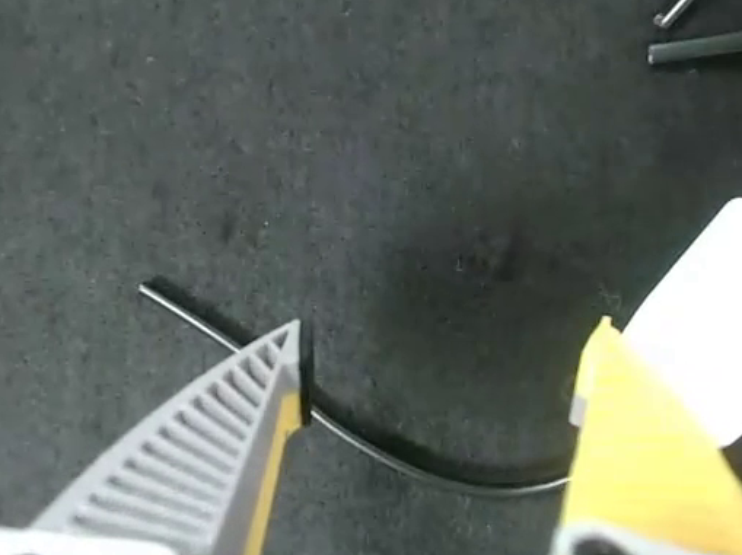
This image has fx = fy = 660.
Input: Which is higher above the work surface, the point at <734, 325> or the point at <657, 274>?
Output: The point at <734, 325>.
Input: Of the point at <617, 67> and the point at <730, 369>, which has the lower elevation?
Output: The point at <617, 67>.
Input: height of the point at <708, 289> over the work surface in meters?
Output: 0.025 m.
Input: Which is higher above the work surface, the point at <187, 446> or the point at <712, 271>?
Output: The point at <187, 446>.
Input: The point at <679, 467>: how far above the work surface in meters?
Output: 0.077 m.
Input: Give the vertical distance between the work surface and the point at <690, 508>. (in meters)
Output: 0.083 m.
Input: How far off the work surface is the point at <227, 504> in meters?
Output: 0.075 m.
